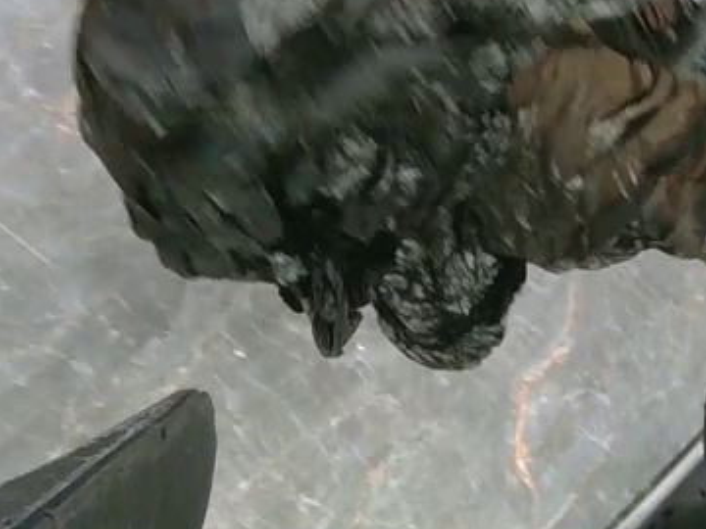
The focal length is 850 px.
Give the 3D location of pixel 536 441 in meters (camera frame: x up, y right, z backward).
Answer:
(-0.122, 0.127, -0.567)

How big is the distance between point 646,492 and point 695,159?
0.466m

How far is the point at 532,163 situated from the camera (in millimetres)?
177

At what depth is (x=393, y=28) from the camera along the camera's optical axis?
159 millimetres

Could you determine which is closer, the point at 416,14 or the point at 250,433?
the point at 416,14

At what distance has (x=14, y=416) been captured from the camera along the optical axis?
1.436 ft

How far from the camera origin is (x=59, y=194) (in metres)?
0.503

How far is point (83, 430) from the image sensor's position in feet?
1.469

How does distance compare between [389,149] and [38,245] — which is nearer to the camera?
[389,149]

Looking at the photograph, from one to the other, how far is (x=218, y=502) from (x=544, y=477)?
223 mm

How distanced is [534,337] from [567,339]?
32mm

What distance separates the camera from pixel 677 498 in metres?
0.592

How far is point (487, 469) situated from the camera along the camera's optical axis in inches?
21.27

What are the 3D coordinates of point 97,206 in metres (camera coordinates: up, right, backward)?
(0.032, -0.144, -0.510)

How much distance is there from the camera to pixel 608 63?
0.173m

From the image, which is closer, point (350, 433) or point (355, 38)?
point (355, 38)

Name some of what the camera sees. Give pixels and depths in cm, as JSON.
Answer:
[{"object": "bag", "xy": [406, 124], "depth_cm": 16.6}]

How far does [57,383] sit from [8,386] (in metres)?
0.022
